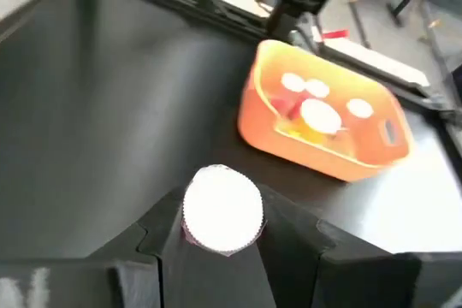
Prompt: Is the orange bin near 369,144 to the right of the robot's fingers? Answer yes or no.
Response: yes

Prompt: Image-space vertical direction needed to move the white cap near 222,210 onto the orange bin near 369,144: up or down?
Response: up

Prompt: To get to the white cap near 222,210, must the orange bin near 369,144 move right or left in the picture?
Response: left

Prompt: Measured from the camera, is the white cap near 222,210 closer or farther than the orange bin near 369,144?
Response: closer

